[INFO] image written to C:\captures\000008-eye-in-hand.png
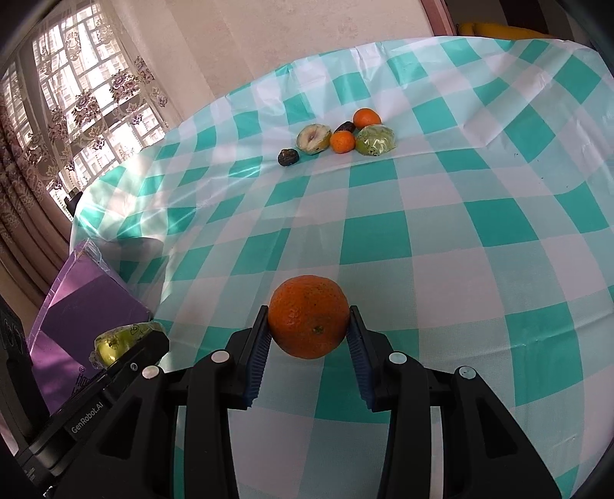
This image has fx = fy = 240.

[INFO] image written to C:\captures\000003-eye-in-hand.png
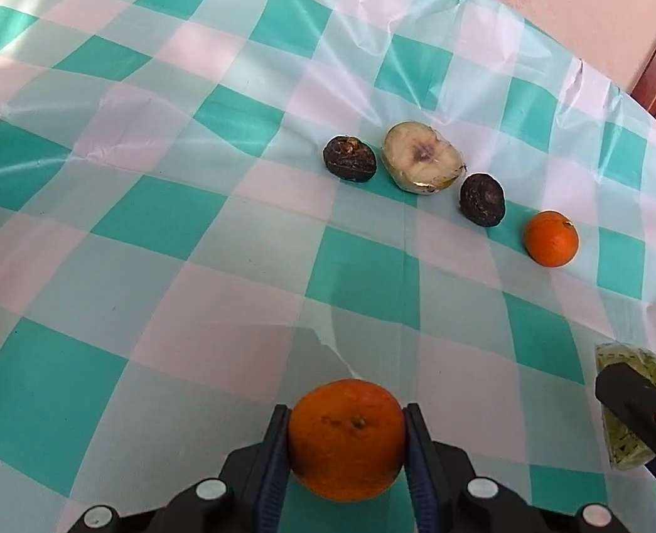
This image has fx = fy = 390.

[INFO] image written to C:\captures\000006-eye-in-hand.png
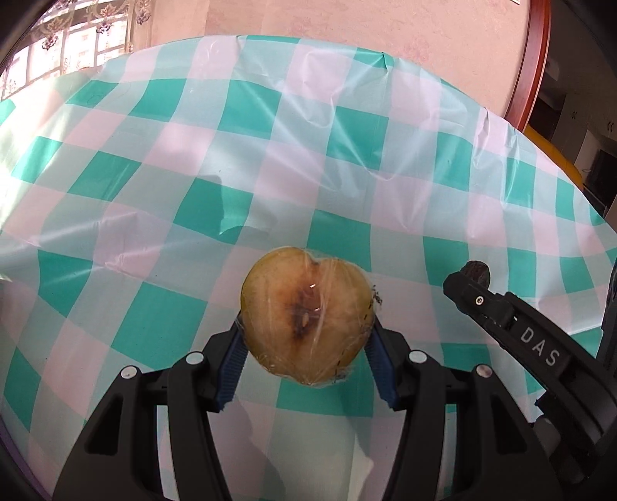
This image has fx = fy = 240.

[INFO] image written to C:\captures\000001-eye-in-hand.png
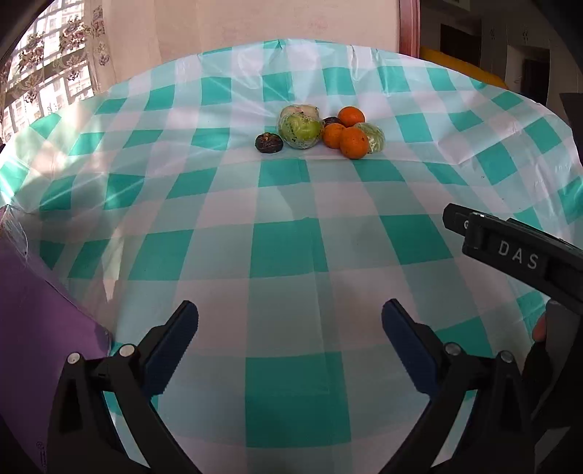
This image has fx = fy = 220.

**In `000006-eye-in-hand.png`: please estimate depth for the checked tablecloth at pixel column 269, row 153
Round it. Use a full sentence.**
The depth of the checked tablecloth at pixel column 269, row 153 is 0.21 meters.

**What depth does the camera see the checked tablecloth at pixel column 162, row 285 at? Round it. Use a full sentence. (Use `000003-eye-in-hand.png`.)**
Looking through the camera, the checked tablecloth at pixel column 162, row 285 is about 0.16 meters away.

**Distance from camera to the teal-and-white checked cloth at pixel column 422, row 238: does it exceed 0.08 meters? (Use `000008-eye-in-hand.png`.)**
Yep

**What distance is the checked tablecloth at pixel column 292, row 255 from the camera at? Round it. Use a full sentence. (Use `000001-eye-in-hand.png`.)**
Relative to the camera, the checked tablecloth at pixel column 292, row 255 sits at a depth of 0.17 meters.

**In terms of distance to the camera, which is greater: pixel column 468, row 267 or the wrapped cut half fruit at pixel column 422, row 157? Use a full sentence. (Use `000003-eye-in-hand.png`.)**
Looking at pixel column 468, row 267 and the wrapped cut half fruit at pixel column 422, row 157, the one further back is the wrapped cut half fruit at pixel column 422, row 157.

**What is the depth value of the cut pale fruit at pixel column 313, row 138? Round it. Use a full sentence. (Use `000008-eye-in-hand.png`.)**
The depth of the cut pale fruit at pixel column 313, row 138 is 0.36 meters.

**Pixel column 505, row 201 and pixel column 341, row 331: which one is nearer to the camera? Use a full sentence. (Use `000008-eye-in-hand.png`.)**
Between pixel column 505, row 201 and pixel column 341, row 331, the one closer to the camera is pixel column 341, row 331.

